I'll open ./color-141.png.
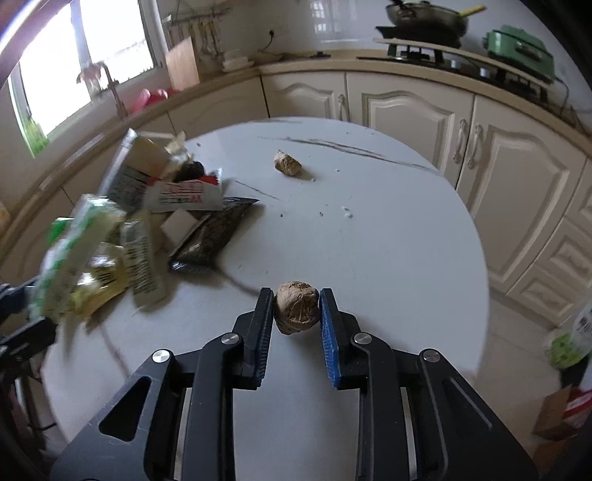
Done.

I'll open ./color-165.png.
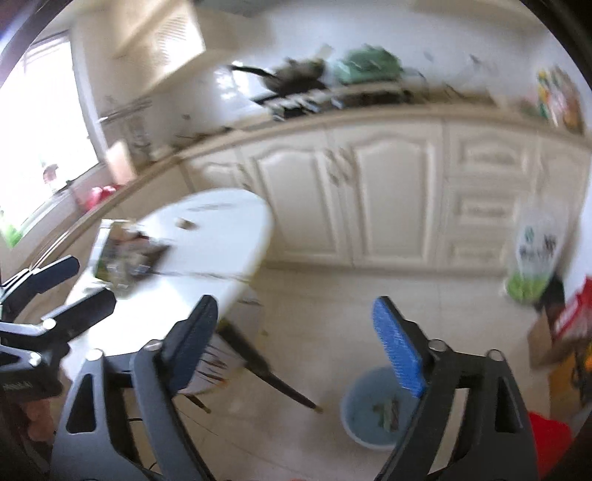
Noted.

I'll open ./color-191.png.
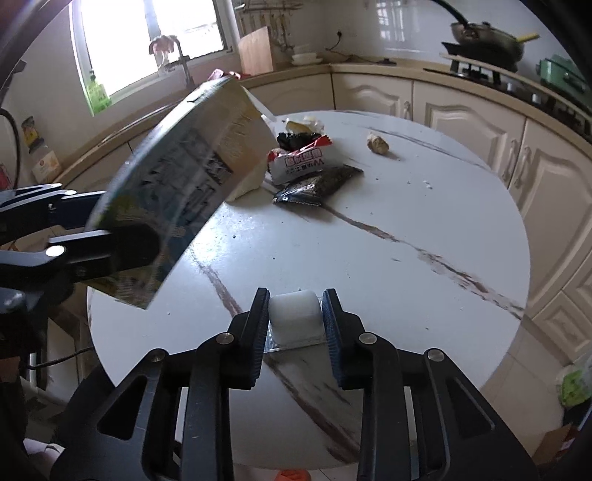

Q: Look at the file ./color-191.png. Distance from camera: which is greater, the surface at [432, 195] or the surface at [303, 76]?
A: the surface at [303, 76]
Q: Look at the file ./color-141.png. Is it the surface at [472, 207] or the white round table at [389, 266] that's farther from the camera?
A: the surface at [472, 207]
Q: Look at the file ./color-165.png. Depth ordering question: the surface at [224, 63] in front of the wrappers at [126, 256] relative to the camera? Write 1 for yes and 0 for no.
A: 0
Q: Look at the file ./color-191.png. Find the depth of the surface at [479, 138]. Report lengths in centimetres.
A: 49.9 cm
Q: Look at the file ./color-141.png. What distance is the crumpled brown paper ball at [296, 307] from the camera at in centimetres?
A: 10.7 cm
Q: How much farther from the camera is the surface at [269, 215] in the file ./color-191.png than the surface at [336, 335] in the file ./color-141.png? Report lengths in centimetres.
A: 13.4 cm
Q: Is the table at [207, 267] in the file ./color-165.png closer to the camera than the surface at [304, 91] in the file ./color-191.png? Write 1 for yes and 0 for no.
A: 1
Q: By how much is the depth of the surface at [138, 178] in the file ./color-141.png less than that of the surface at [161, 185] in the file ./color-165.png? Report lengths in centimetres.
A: 81.1 cm
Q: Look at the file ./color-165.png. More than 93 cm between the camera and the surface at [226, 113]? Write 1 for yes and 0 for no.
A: 1
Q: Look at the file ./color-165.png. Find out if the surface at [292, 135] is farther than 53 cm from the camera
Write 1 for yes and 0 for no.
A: 1
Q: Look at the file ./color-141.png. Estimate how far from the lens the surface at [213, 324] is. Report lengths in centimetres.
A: 13.7 cm
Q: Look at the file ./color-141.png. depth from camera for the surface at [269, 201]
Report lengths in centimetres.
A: 21.8 cm
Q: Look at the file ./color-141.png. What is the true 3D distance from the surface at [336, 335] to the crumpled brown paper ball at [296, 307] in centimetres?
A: 3.3 cm
